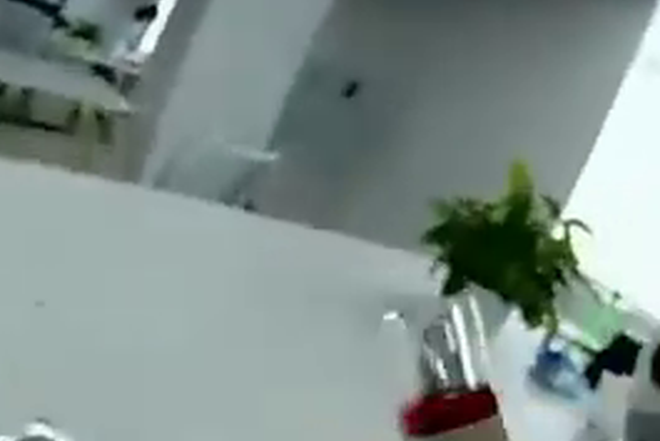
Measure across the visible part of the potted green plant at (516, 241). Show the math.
Real size: about 33.5 cm
Endpoints: (434, 211), (579, 264)
Apparent size = sqrt((579 - 434)^2 + (264 - 211)^2) = 154 px
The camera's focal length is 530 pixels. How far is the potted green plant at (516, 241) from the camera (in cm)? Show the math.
Depth = focal length * real size / apparent size = 530 * 33.5 / 154 = 115.3 cm
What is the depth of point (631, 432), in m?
0.252
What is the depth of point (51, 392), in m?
0.424
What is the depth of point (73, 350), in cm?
49.8
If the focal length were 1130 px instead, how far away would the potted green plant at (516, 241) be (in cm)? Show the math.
Depth = focal length * real size / apparent size = 1130 * 33.5 / 154 = 245.8 cm
